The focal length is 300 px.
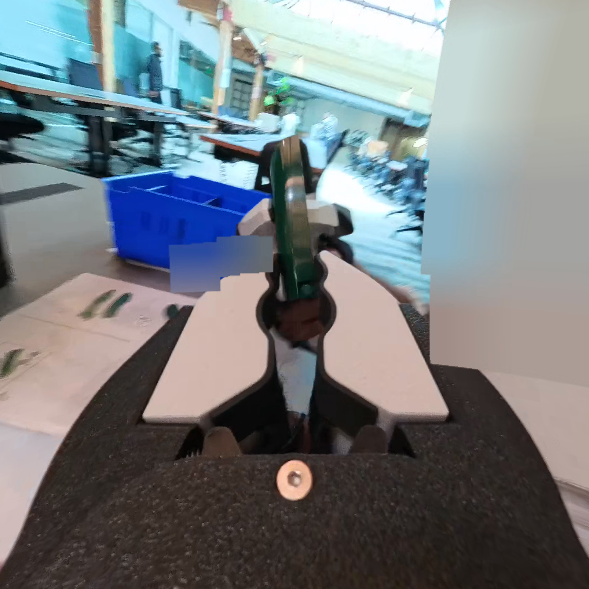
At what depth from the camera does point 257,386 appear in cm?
7.2

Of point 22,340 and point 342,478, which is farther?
point 22,340

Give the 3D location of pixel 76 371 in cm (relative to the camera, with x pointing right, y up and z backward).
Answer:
(-17.9, -6.2, -24.8)

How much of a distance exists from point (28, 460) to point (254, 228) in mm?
198

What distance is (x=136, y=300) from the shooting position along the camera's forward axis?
1.133 feet

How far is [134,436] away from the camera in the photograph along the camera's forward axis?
62 mm

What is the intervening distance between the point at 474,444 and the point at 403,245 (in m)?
3.699

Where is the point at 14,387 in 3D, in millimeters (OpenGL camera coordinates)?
(-206, -67, -223)

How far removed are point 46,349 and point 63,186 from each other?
0.523 m

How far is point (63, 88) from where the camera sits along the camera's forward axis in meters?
2.133

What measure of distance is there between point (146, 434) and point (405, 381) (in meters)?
0.058

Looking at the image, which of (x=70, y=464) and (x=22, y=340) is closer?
(x=70, y=464)

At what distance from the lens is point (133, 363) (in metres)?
0.077

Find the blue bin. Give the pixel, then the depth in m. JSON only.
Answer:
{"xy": [171, 216], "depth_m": 0.361}

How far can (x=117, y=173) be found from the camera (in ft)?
10.322

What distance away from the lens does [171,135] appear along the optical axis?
441.3 centimetres

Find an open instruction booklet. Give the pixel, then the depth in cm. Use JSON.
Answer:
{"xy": [57, 334], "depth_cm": 27.5}

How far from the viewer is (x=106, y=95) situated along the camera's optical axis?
8.924 feet
